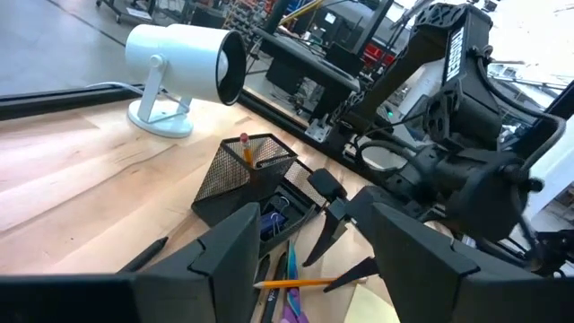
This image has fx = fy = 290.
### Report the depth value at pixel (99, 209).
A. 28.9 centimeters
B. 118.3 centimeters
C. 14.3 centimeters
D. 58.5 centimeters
A

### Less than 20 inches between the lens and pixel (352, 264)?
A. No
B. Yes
B

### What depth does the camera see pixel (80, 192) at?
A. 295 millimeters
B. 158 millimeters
A

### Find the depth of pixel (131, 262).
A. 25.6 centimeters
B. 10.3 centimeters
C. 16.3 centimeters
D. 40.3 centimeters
A

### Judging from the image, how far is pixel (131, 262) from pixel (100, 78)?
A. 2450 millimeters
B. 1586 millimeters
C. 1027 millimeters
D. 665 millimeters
A

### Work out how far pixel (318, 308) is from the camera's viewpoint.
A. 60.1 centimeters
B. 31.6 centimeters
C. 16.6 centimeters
B

